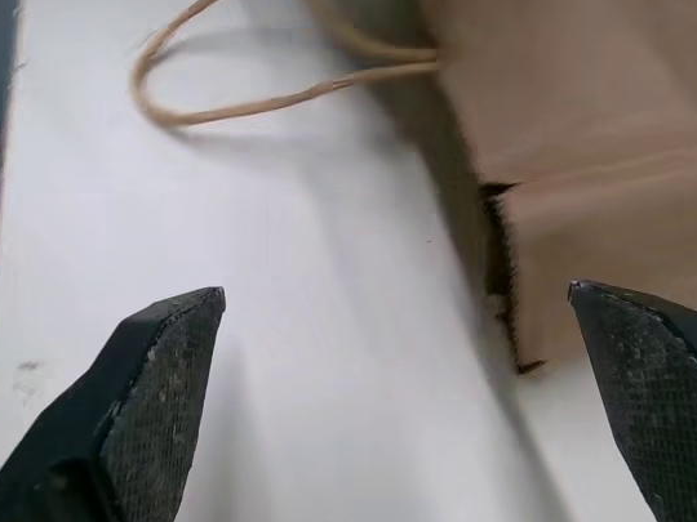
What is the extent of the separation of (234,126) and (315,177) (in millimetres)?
32

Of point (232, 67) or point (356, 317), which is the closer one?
point (356, 317)

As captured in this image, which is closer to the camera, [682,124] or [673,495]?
[673,495]

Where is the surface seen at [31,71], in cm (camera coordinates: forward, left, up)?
(16.4, 10.4, 6.2)

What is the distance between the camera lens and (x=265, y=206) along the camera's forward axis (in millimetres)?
155

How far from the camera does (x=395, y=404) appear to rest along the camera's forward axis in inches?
5.26

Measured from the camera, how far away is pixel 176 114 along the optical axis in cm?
16.4

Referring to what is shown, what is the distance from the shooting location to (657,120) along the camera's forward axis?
0.136 metres

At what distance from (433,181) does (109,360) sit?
0.128m

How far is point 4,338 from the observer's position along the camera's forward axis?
121mm

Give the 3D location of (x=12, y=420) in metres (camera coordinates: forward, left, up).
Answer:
(0.113, 0.075, -0.036)

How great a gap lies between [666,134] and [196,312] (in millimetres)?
127

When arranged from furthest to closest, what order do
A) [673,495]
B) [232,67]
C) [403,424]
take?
[232,67] → [403,424] → [673,495]

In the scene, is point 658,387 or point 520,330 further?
point 520,330

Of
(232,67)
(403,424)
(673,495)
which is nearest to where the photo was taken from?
(673,495)

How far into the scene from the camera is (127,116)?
0.162 meters

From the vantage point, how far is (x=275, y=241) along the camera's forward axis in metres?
0.149

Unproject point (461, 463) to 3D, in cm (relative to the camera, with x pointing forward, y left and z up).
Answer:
(12.9, -2.9, -5.1)

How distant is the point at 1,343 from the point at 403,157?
129 millimetres

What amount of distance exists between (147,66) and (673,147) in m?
0.165

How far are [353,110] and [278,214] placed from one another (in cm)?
5.4

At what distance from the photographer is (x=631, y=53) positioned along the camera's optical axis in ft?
0.477

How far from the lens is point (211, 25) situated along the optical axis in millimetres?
190
